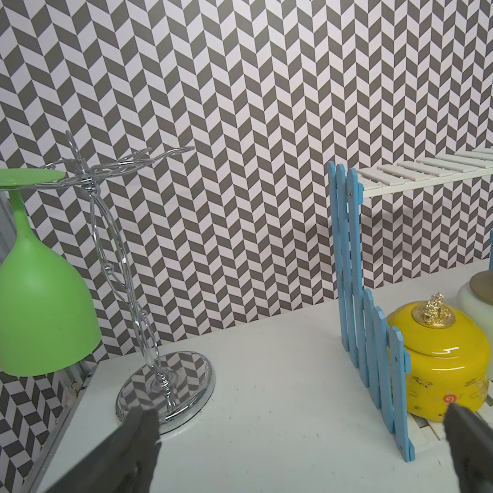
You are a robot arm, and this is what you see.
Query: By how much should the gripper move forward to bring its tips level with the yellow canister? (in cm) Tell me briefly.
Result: Approximately 19.8 centimetres.
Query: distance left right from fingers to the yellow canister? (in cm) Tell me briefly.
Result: Estimate: 18.2 centimetres right.
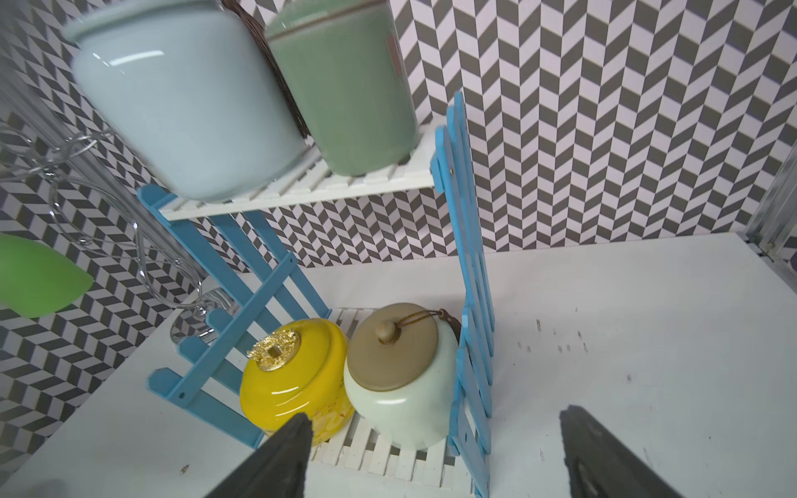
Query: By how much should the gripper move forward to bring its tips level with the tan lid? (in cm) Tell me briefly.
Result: Approximately 13.9 centimetres.
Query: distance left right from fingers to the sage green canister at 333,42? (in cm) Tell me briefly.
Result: Estimate: 5.2 centimetres left.
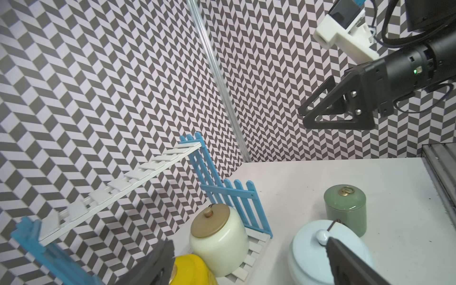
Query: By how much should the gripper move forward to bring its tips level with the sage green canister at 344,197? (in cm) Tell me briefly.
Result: Approximately 20.1 centimetres.
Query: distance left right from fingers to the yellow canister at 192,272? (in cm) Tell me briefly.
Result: Estimate: 8.9 centimetres left.
